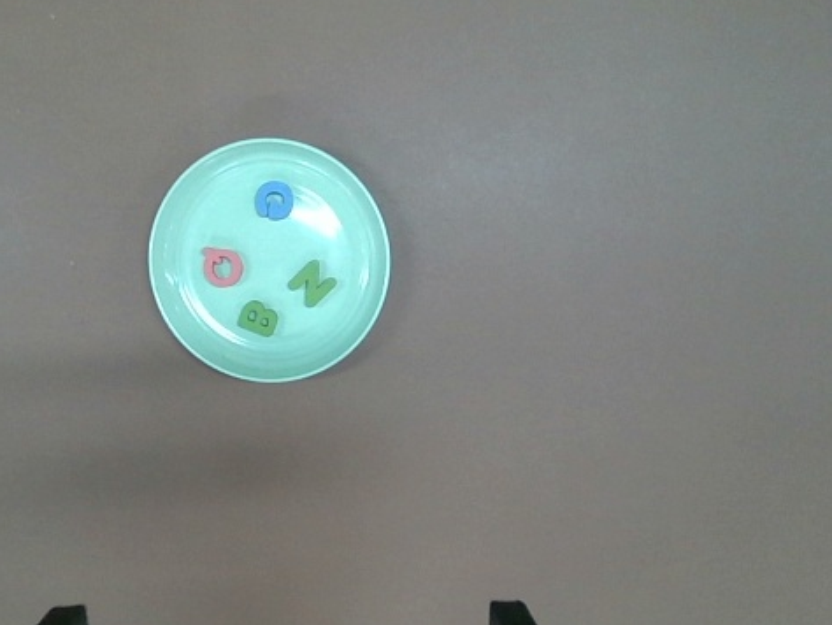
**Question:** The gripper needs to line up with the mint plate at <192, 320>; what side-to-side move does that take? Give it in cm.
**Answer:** 10.6 centimeters to the left, more or less.

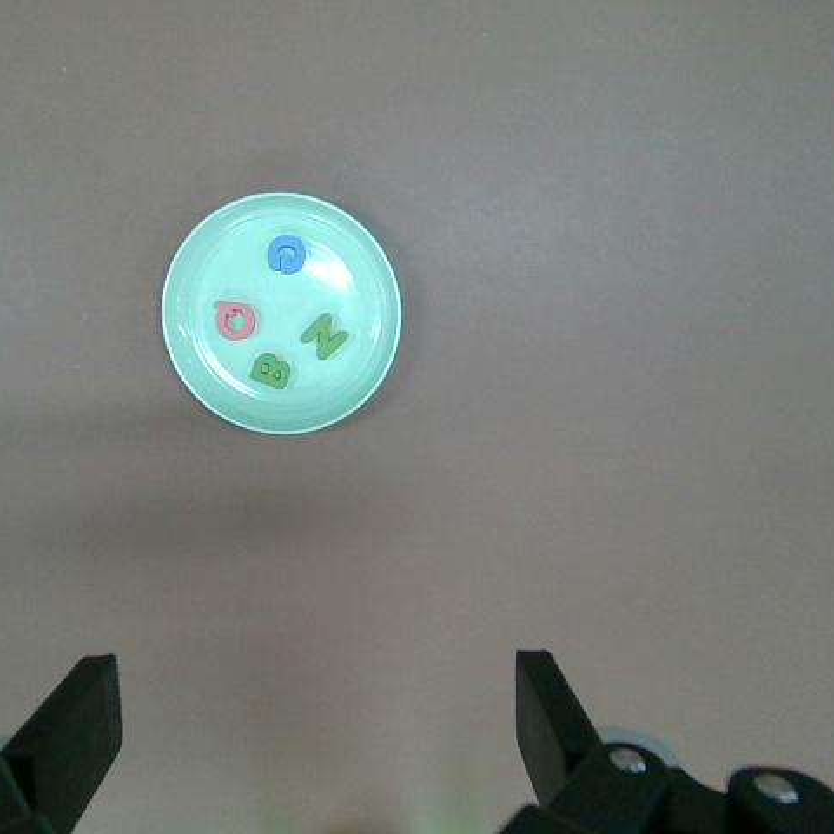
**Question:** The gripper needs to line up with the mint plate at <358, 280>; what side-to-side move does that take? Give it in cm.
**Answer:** 1.2 centimeters to the right, more or less.

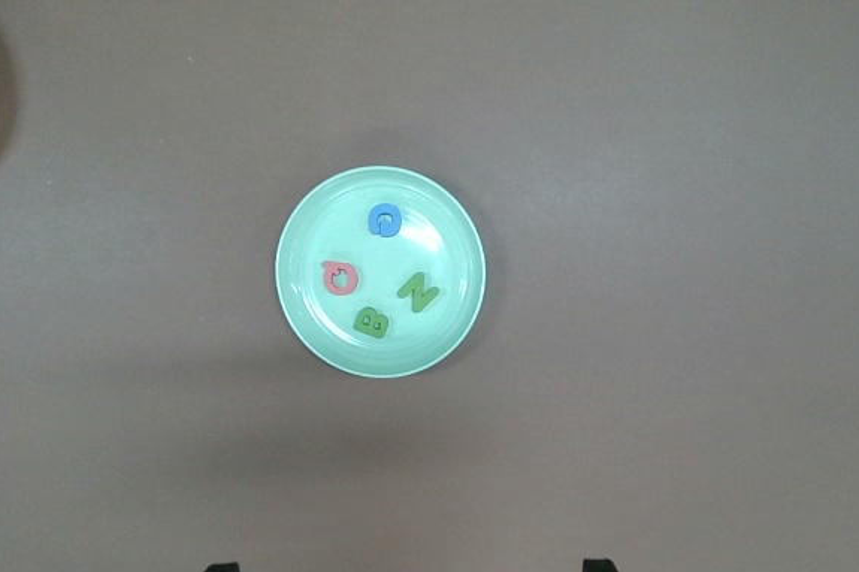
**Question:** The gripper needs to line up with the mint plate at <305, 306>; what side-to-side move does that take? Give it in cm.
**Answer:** 12.6 centimeters to the left, more or less.

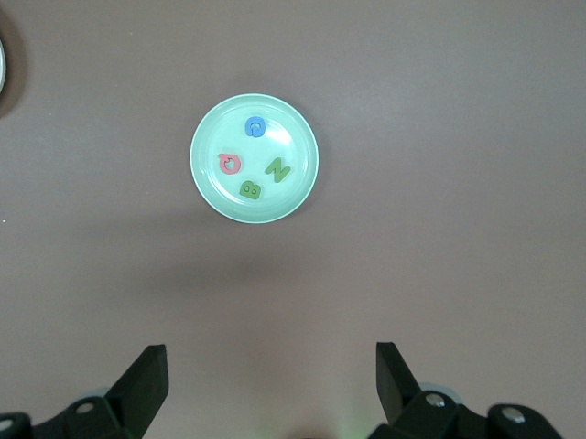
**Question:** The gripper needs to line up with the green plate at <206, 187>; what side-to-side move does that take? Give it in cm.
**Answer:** 12.6 centimeters to the left, more or less.

